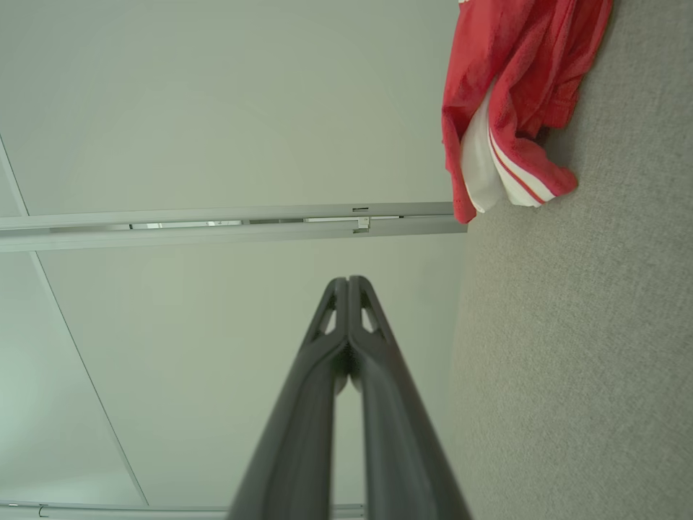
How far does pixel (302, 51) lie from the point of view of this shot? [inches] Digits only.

25.3

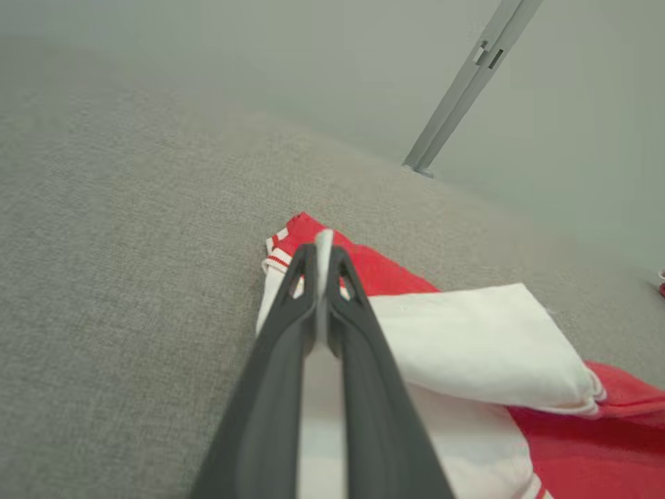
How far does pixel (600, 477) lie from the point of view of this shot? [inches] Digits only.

7.1

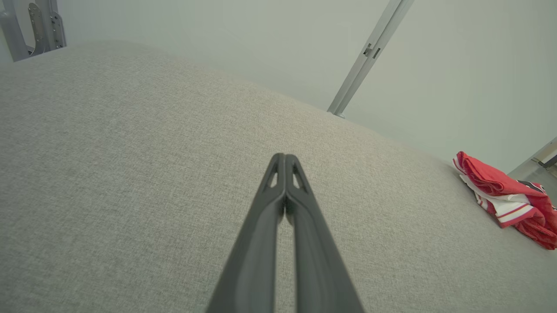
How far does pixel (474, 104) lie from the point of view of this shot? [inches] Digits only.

30.2

